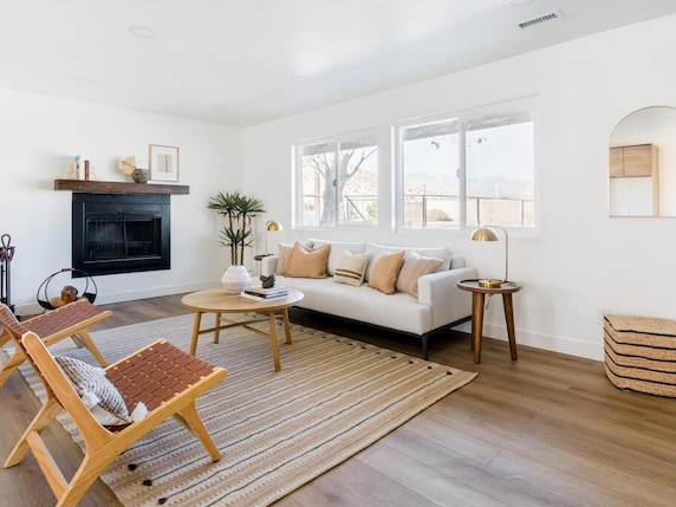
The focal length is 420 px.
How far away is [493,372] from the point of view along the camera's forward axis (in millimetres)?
3073

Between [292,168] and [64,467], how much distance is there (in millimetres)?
4608

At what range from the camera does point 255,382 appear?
288 centimetres

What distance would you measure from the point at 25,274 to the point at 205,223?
91.8 inches

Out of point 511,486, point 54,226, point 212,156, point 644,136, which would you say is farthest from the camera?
point 212,156

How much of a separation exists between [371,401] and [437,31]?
105 inches

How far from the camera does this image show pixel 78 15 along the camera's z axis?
290 centimetres

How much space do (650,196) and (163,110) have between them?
541 cm

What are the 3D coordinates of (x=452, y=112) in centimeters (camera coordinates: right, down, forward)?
(113, -139, 420)

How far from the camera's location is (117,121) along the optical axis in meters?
5.43

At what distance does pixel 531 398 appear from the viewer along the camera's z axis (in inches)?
104

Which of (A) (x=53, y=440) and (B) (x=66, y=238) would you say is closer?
(A) (x=53, y=440)

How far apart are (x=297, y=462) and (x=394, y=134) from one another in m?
3.65

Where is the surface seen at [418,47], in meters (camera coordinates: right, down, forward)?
(0.66, -1.68, 3.47)

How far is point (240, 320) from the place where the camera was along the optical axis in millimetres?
4548

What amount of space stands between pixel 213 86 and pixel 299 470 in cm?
401

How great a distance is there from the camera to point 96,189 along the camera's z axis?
5.09 meters

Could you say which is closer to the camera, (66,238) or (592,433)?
(592,433)

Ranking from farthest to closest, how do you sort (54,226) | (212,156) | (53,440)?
(212,156), (54,226), (53,440)

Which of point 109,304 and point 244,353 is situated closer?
point 244,353

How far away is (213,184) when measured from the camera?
6427 mm

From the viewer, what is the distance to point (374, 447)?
6.88 ft

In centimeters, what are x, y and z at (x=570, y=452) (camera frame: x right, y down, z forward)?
(112, 96, 205)
